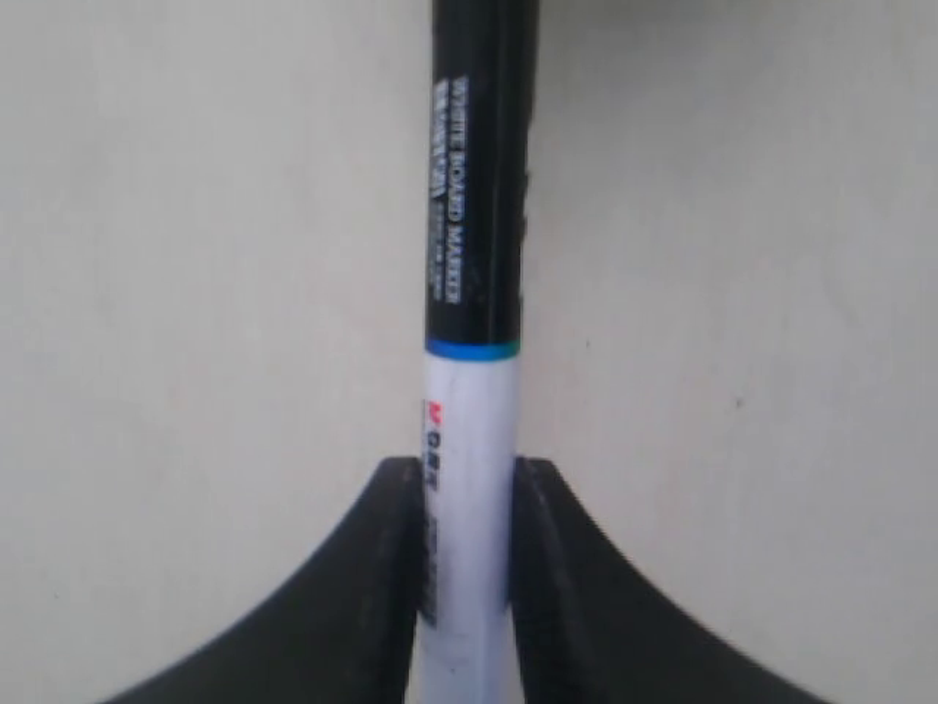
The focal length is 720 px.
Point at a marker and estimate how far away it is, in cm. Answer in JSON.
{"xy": [484, 37], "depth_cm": 8.8}
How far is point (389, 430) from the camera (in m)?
0.180
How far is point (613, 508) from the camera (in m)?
0.171
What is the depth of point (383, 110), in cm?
14.7
